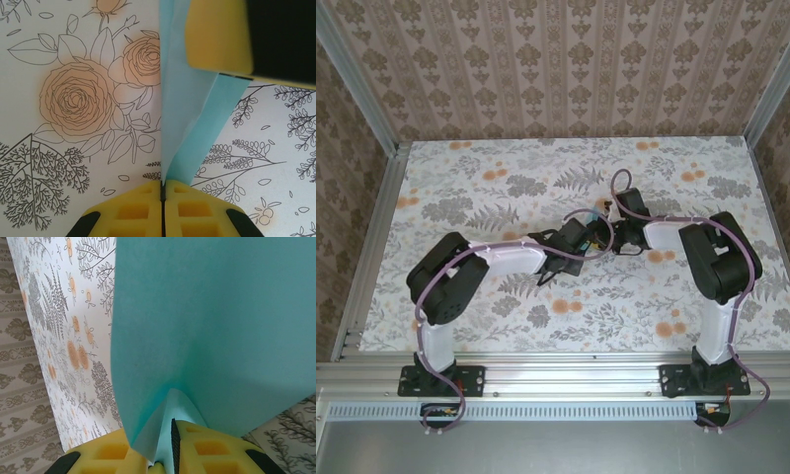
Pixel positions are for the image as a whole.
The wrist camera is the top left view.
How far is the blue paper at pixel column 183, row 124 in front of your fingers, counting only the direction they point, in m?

0.016 meters

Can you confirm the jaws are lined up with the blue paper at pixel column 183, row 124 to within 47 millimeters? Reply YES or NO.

YES

